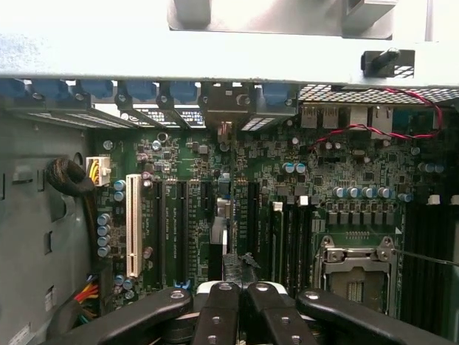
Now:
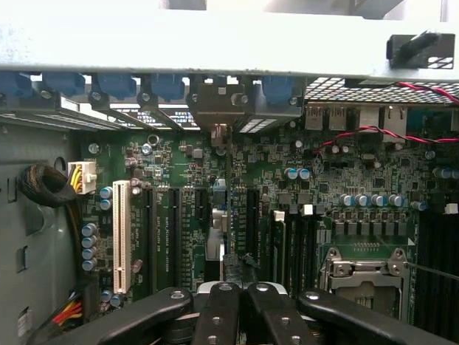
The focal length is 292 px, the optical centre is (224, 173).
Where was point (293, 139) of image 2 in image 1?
[290, 137]
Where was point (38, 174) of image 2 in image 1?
[63, 167]
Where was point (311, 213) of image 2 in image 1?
[306, 203]
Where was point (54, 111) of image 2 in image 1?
[85, 110]
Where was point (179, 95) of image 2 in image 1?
[193, 97]
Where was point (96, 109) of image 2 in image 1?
[120, 109]
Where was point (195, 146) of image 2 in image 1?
[200, 143]
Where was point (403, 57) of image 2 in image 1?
[374, 69]
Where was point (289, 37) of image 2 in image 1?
[284, 52]
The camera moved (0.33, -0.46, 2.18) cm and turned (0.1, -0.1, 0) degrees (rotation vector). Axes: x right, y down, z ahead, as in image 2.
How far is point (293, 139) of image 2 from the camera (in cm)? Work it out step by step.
In image 1: (290, 137)
Lens distortion: small
Without the rotation = (290, 137) rotated by (-0.1, 0.1, 0) degrees = (291, 138)
Disparity in x = 291 − 293 = -2 px, too small to triangulate
Depth by eye ≈ 23.0 cm
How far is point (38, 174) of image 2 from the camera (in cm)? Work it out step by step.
In image 1: (63, 167)
Lens distortion: small
Without the rotation = (63, 167) rotated by (-0.1, 0.1, 0) degrees = (64, 168)
Disparity in x = 64 − 38 = 26 px
Pixels from centre = 64 − 224 = -160 px
Depth = (focal length × move right − pixels from centre × move ahead) ÷ disparity = (292 × 0.33 − (-160) × 2.18) ÷ 26 = (96.36 − (-348.8)) ÷ 26 = 445.16 ÷ 26 = 17.1 cm
